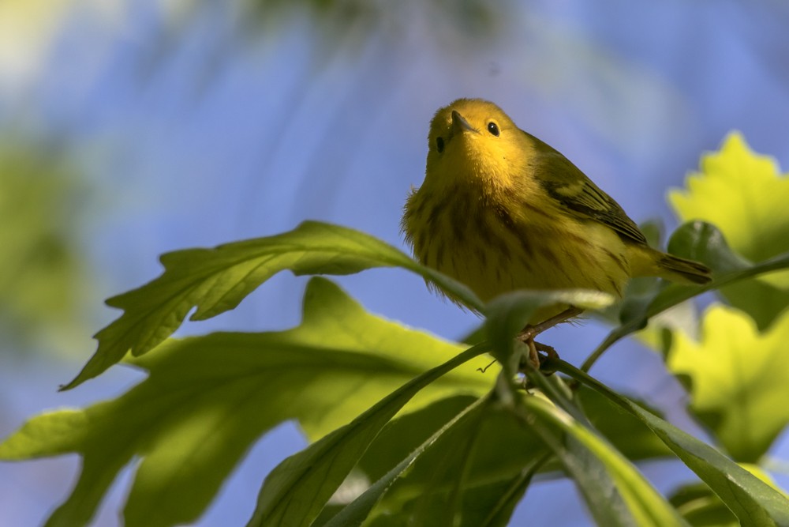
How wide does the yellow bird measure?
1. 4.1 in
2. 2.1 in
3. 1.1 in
2.
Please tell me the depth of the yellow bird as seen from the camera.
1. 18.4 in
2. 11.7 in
1.
